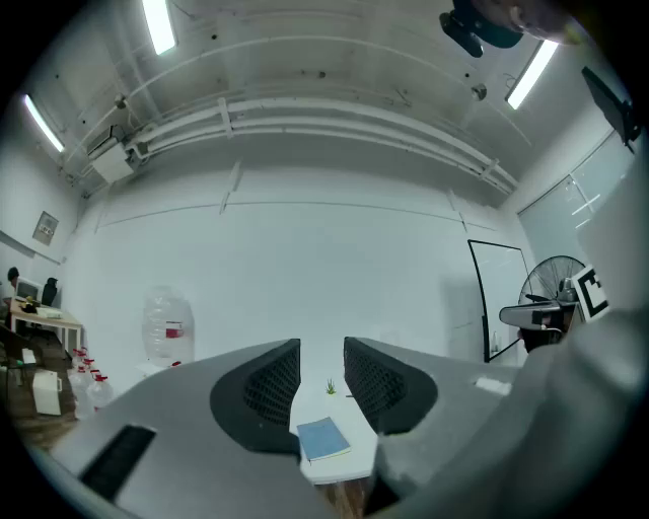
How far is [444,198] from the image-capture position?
167.7 cm

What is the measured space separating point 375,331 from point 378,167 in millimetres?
1823

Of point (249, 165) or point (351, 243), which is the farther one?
point (249, 165)

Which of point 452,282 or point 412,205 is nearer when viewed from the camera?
point 452,282

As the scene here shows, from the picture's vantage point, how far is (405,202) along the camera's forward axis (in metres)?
1.487

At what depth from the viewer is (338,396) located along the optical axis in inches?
28.20

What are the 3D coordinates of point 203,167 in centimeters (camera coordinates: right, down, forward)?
(-146.9, -111.8, 141.1)

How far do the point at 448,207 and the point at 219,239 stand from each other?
256.4 cm

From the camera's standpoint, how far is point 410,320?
1.013 metres

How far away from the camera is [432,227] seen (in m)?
1.406

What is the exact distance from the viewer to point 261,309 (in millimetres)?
938

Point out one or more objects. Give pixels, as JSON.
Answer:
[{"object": "notebook", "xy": [322, 439]}]

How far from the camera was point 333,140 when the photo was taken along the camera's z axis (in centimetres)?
182.9

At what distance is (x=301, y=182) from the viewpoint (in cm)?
141.9

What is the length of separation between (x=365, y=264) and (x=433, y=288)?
0.651 meters

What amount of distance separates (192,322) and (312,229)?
45.07 inches

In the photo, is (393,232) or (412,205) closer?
(393,232)

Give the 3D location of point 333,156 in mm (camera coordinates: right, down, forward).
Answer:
(107, -1253, 1658)
